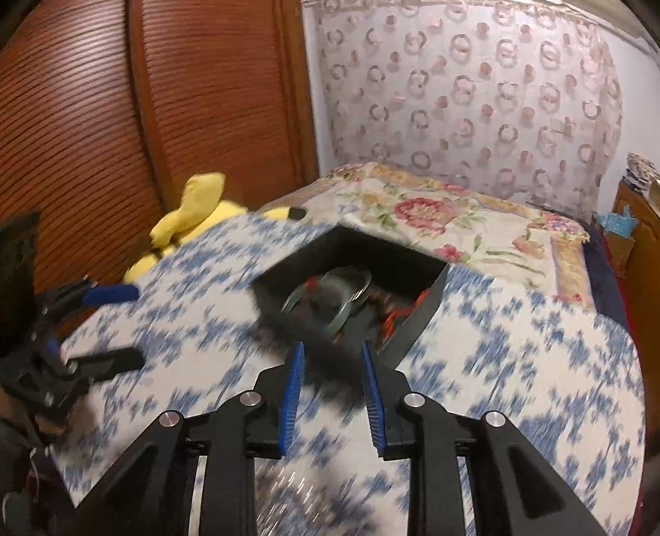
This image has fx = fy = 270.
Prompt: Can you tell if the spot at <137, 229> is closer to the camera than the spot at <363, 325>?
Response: No.

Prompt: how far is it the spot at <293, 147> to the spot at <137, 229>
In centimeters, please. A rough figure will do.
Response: 84 cm or so.

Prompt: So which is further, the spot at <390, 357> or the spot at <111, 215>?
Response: The spot at <111, 215> is farther.

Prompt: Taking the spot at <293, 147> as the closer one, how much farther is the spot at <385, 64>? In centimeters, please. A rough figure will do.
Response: Around 28 cm, I think.

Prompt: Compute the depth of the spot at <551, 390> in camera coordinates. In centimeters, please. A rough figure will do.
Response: It's about 16 cm away.

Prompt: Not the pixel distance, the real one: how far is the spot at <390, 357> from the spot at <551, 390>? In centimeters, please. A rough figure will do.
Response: Looks like 16 cm.

